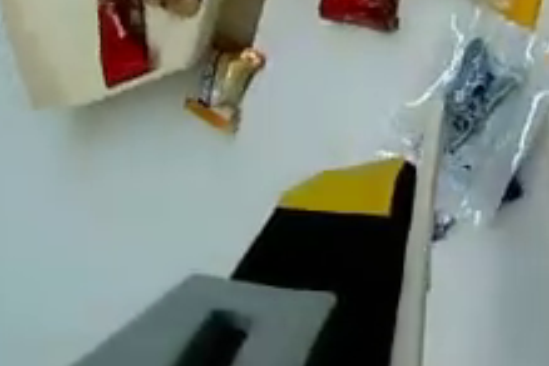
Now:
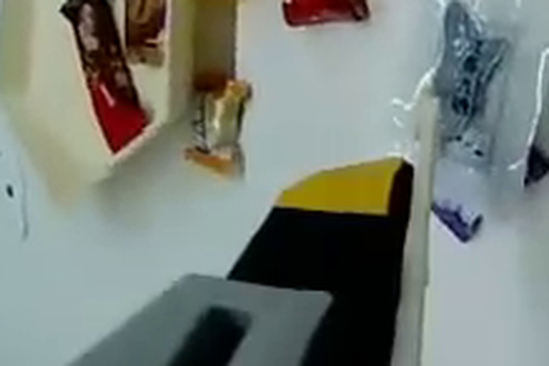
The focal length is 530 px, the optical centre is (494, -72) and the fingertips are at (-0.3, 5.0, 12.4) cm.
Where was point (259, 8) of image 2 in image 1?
out of view
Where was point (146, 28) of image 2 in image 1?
out of view
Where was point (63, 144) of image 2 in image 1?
[53, 59]
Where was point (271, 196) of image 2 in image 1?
[275, 195]
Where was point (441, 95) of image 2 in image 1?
[447, 114]
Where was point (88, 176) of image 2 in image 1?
[75, 98]
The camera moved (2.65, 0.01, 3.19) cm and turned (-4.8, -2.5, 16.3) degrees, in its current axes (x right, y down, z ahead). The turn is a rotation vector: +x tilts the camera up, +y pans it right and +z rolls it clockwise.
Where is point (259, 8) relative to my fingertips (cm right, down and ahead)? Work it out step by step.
In image 1: out of view, so can't triangulate
Depth by eye: about 21.2 cm
Right of the camera: about -10.2 cm
Down from the camera: about 3.5 cm
Offset = (right, down, depth) - fingertips = (-10.2, 3.5, 21.2) - (-0.3, 5.0, 12.4) = (-9.9, -1.5, 8.8) cm
Would closing now pinch that exact spot? no
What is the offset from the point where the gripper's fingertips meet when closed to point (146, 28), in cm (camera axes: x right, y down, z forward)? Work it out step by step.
In image 1: out of view, so can't triangulate
Depth by eye: about 20.7 cm
Right of the camera: about -16.3 cm
Down from the camera: about 4.7 cm
Offset = (right, down, depth) - fingertips = (-16.3, 4.7, 20.7) - (-0.3, 5.0, 12.4) = (-16.0, -0.3, 8.3) cm
Would closing now pinch that exact spot? no
